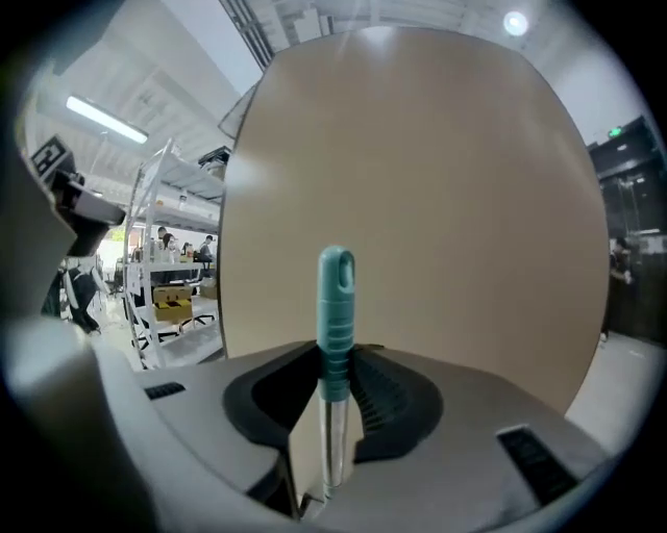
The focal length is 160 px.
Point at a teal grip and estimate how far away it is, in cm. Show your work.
Pixel: (337, 261)
Endpoints: (316, 323), (353, 324)
Size in pixels = √((353 − 316)² + (324 − 323)²) = 37 px
Real size ≈ 2.3 cm
Depth = focal length × real size ÷ size in pixels = 160 × 2.3 ÷ 37 = 9.9 cm
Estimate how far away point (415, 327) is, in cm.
16.8
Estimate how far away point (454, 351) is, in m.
0.15
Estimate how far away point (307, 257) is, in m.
0.21
